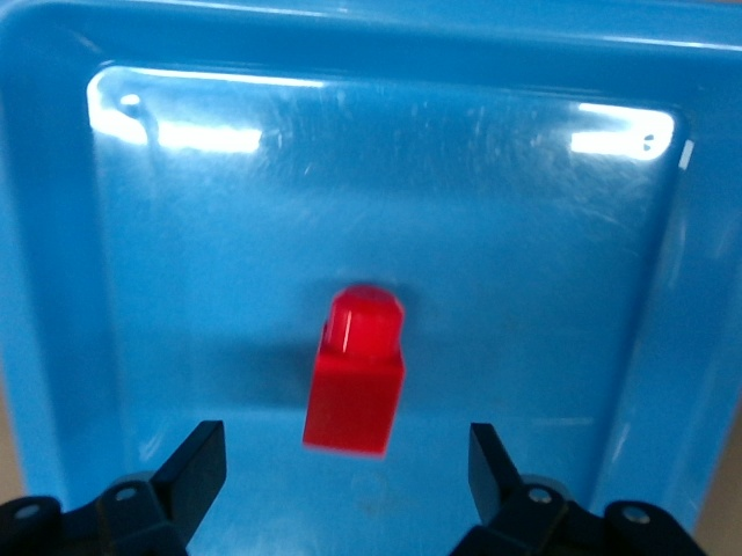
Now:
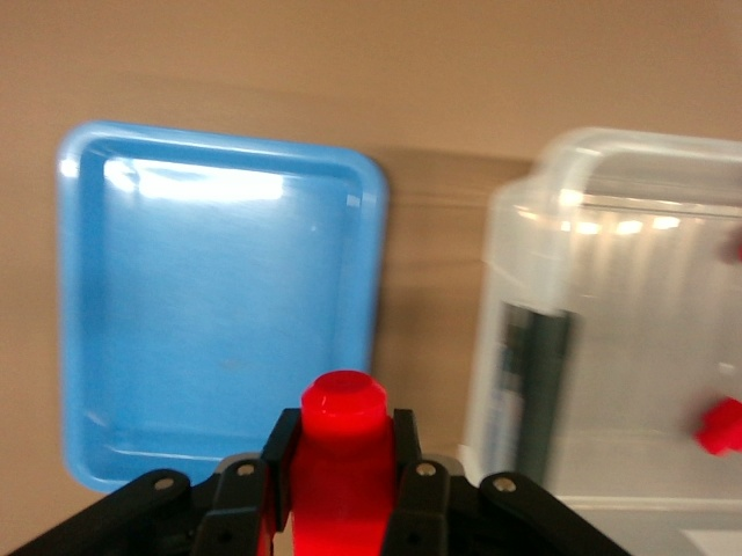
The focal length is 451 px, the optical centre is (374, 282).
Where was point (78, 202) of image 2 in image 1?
[25, 197]
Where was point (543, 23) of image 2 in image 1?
out of view
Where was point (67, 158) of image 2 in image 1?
out of view
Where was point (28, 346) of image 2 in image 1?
out of view
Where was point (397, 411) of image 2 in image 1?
on the gripper
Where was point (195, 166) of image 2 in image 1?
[312, 86]
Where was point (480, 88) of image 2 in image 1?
out of view
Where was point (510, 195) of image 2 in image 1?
out of view
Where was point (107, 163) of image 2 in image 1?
[90, 91]
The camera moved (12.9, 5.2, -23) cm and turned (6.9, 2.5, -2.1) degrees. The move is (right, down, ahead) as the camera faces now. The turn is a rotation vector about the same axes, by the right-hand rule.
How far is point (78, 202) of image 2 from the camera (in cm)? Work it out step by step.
Same point in image 1: (25, 197)
Lens distortion: small
With the camera's turn undone = (25, 197) rotated by (-6.9, -2.5, 2.1) degrees = (1, 237)
Disparity in x = 1 - 78 = -77 px
Pixels from centre = 1 - 374 = -373 px
Depth = (focal length * move right - pixels from centre * move ahead) / disparity = (451 * 12.9 - (-373) * (-23)) / (-77) = (5817.9 - 8579) / (-77) = -2761.1 / (-77) = 35.9 cm
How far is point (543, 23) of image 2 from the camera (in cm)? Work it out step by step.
Same point in image 1: out of view, so can't triangulate
Depth by eye: about 38.3 cm
